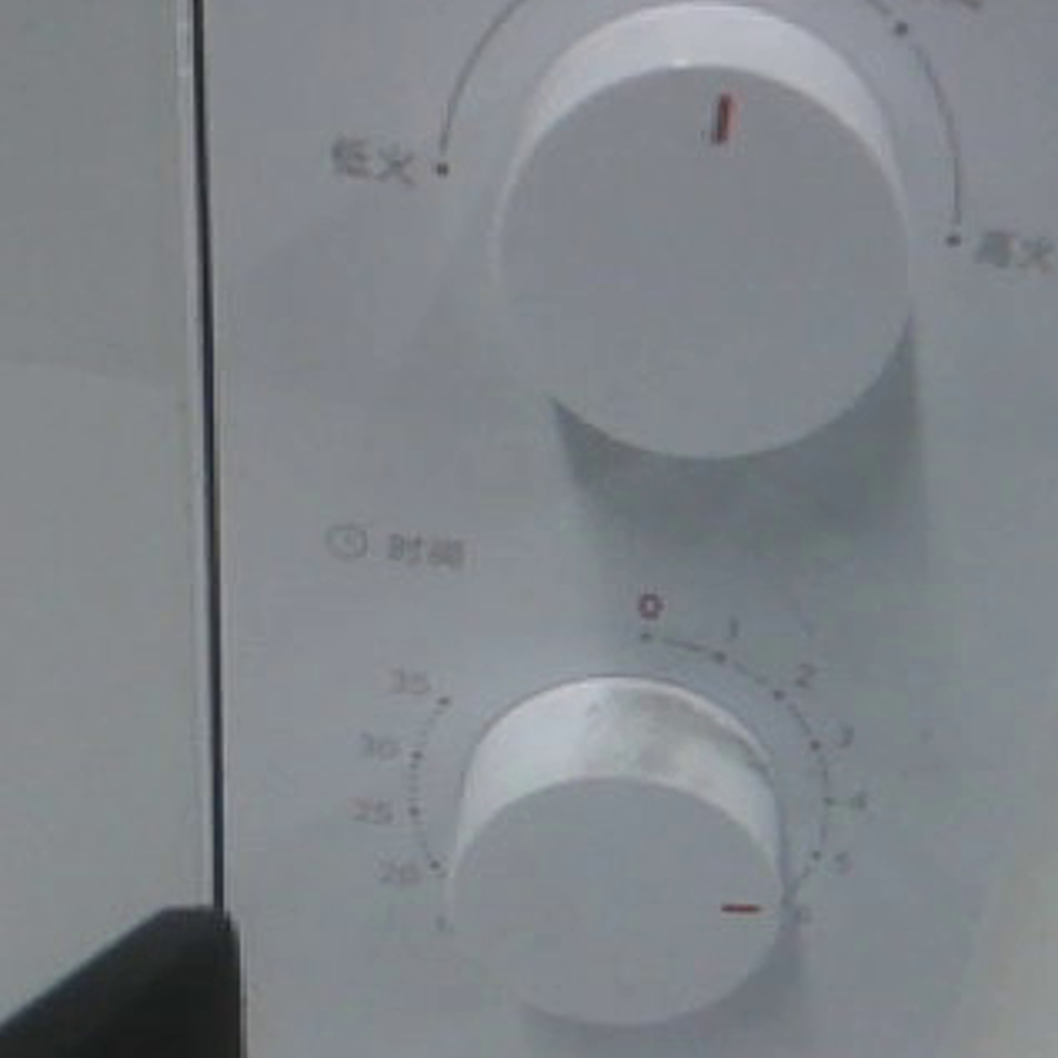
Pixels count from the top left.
Test: the power knob at pixel [709, 228] width greater than 5 cm? (yes/no) Answer: No
From the power knob at pixel [709, 228], how far is the timer knob at pixel [622, 849]? Answer: Approx. 6.7 cm
For the timer knob at pixel [622, 849] and the power knob at pixel [709, 228], whose distance to the camera is larger? Answer: The timer knob
Estimate how far from the lens the control panel is. Answer: Approx. 17.5 cm
